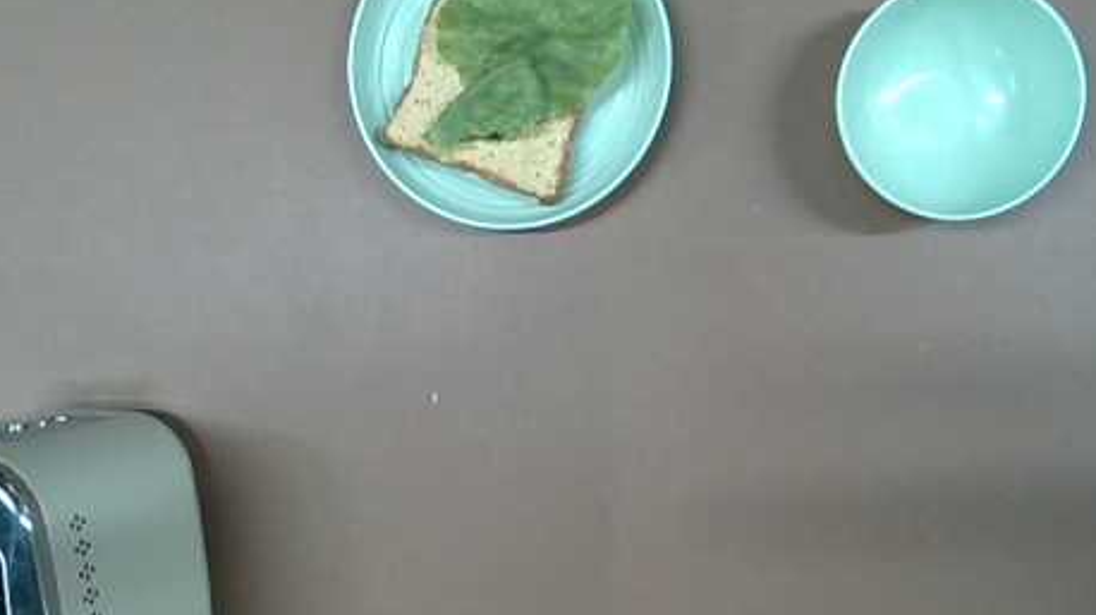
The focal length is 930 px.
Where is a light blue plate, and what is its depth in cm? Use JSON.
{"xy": [620, 125], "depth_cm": 57.5}
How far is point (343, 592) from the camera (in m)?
0.626
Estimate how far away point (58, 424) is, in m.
0.553
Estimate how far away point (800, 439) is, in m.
0.590
